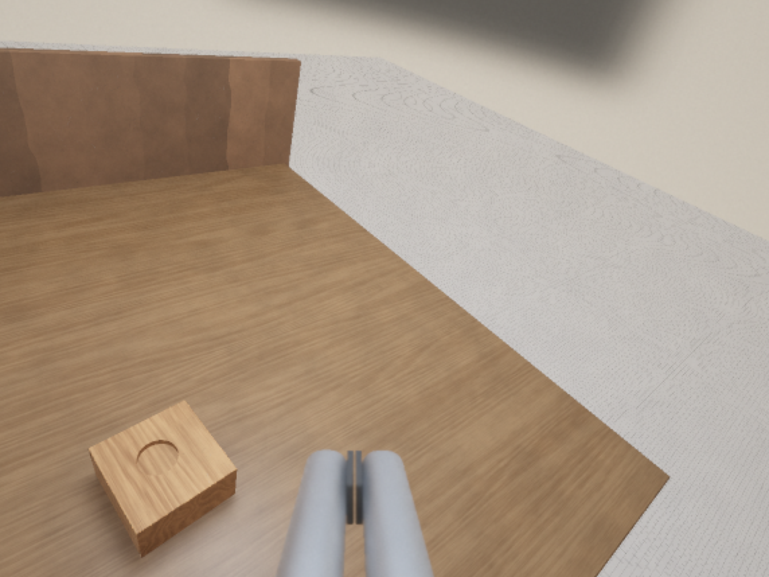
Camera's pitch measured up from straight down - 54 deg
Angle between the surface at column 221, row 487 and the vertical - 1 deg
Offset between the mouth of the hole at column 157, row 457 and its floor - 0.6 cm
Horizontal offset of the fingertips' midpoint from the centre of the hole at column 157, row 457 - 20.0 cm
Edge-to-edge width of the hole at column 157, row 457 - 3.6 cm
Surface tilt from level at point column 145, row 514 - 0 deg
